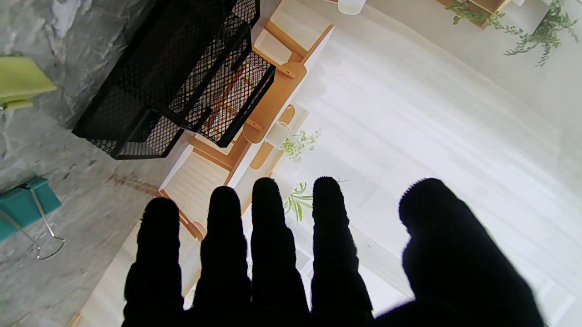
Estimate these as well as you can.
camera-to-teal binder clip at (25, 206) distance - 18.2 cm
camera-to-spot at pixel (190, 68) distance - 24.5 cm
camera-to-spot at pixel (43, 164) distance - 19.1 cm
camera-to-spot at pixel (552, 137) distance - 41.8 cm
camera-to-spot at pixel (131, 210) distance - 44.7 cm
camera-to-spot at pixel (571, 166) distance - 41.4 cm
